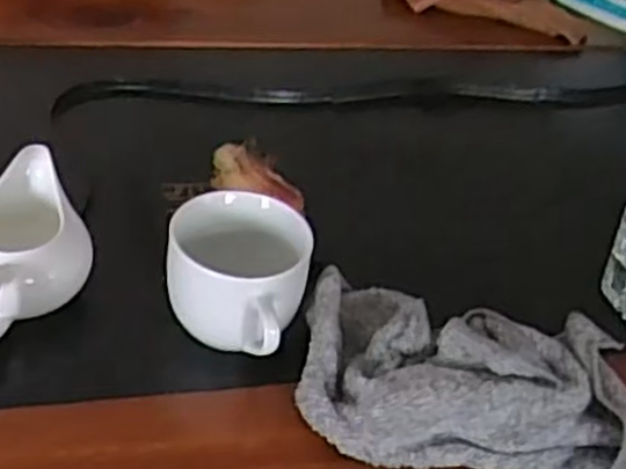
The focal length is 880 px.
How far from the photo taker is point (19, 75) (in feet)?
2.288

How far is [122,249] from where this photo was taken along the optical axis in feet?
1.768

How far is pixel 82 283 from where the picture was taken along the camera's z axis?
0.490 m

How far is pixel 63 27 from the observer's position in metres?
0.758

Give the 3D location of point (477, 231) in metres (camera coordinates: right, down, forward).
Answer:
(0.112, -0.001, 0.610)

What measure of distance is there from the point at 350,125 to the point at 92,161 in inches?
8.28

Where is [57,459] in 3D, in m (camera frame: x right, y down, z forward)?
(-0.122, 0.107, 0.407)

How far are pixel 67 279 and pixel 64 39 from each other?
33.0 cm

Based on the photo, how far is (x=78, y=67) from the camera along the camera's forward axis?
0.714 meters

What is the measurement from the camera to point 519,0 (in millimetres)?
885

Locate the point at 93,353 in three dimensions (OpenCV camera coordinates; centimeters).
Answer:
(-12.3, 6.7, 48.4)

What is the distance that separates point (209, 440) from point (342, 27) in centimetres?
58.6

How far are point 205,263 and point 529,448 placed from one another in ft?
0.616

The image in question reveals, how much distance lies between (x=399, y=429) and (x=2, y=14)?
0.536m

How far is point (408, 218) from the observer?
615 millimetres

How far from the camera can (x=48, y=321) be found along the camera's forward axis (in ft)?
1.593

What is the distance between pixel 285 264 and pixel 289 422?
0.083 meters

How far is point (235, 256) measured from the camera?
17.94 inches
